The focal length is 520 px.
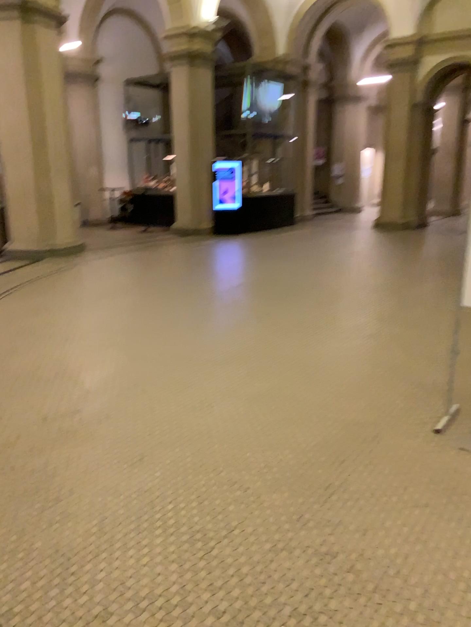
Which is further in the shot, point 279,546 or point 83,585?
point 279,546

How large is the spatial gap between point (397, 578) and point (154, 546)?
96 cm

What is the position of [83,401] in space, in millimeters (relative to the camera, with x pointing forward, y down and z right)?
(3445, 631, -1000)

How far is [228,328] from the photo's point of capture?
4973 millimetres

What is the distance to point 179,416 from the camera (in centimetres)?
324

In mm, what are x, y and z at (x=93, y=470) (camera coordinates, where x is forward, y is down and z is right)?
(2664, 839, -723)

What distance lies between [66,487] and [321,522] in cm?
122

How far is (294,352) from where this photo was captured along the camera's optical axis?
433 cm

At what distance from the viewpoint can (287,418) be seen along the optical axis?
3209mm

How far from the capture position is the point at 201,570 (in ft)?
6.57

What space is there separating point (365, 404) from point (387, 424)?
277mm

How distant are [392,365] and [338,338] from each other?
0.71 metres

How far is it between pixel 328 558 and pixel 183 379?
1.95 meters

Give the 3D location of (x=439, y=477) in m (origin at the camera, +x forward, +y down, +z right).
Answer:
(2.60, 0.86, 1.02)

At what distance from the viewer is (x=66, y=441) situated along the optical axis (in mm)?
2953

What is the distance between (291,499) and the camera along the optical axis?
243 centimetres

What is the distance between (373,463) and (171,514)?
1.09 metres

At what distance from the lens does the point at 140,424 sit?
3.15 m

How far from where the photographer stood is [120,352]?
436cm
